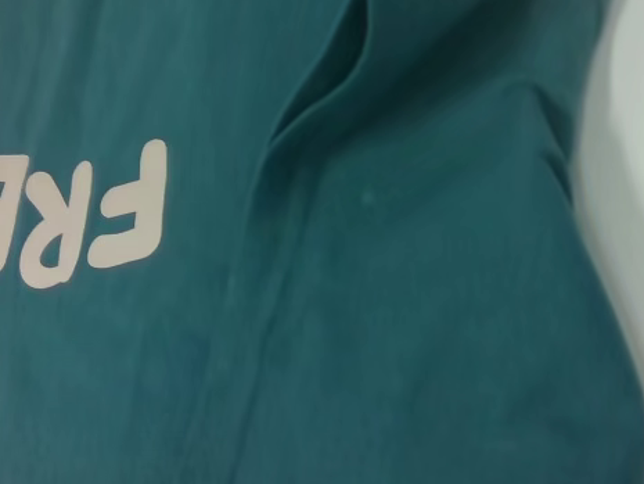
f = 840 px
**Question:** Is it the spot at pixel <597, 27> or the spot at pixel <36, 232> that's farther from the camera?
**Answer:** spot at pixel <36, 232>

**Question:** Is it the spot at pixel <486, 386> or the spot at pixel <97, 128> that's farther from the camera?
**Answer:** spot at pixel <97, 128>

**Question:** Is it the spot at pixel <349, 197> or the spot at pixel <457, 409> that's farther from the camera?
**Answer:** spot at pixel <349, 197>

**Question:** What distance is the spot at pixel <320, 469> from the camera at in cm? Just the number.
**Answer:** 23.8

